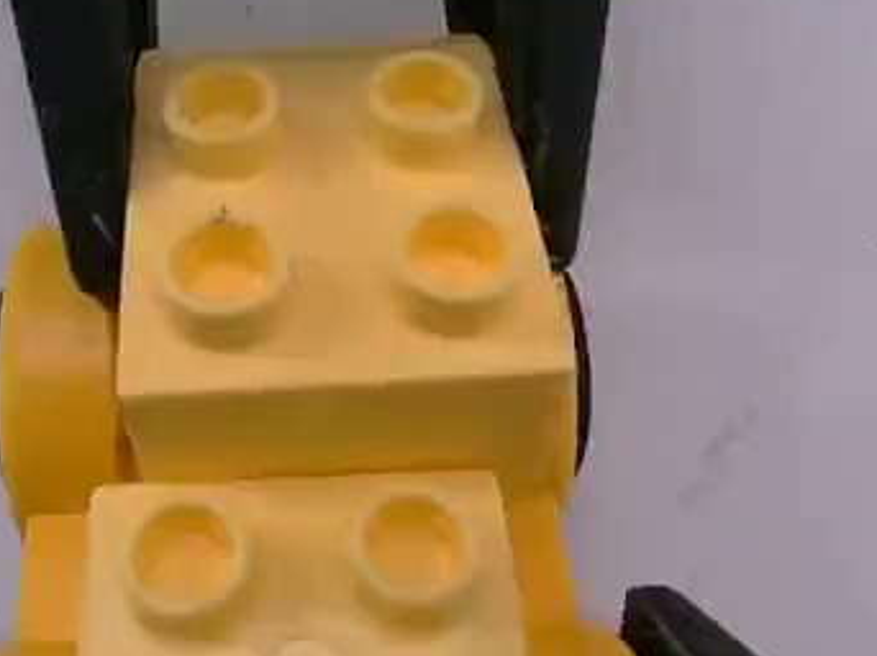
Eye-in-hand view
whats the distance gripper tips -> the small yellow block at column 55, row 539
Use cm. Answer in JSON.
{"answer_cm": 2.7}
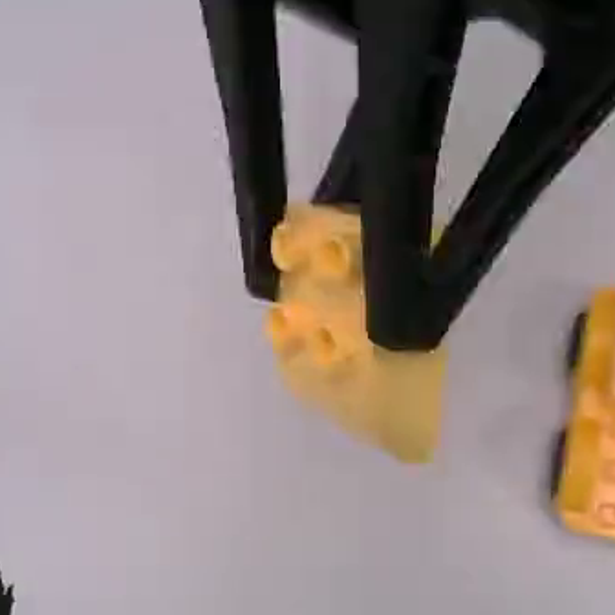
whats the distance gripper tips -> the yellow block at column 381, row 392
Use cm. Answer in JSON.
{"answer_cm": 4.0}
